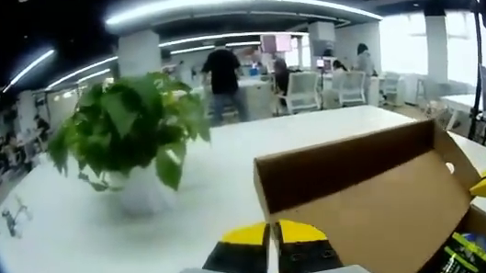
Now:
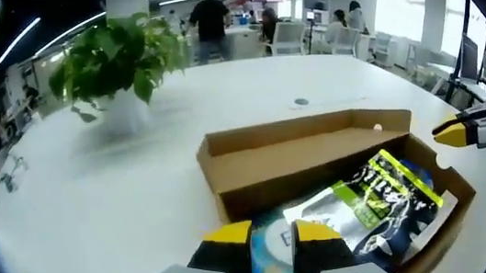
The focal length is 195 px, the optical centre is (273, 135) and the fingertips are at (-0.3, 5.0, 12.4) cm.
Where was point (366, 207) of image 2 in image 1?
out of view
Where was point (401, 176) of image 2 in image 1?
[471, 255]
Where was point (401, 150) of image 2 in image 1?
[463, 222]
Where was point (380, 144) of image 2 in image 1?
[454, 229]
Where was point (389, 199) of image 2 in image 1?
out of view
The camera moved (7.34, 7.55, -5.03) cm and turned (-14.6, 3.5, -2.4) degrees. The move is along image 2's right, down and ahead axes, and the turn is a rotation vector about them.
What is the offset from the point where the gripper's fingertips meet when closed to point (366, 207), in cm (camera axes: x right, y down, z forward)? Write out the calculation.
In image 1: out of view, so can't triangulate
Depth by eye ≈ 18.5 cm
Right of the camera ≈ 10.1 cm
Down from the camera ≈ 7.8 cm
Offset = (right, down, depth) - fingertips = (10.1, 7.8, 18.5) - (-0.3, 5.0, 12.4) = (10.4, 2.8, 6.1) cm
Would the fingertips close on that exact spot? no
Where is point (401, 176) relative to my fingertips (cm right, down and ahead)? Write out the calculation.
In image 1: (471, 255)
Lens distortion: too large to triangulate
Depth by eye ≈ 20.2 cm
Right of the camera ≈ 16.0 cm
Down from the camera ≈ 5.2 cm
Offset = (right, down, depth) - fingertips = (16.0, 5.2, 20.2) - (-0.3, 5.0, 12.4) = (16.3, 0.2, 7.8) cm
Would the fingertips close on that exact spot? no
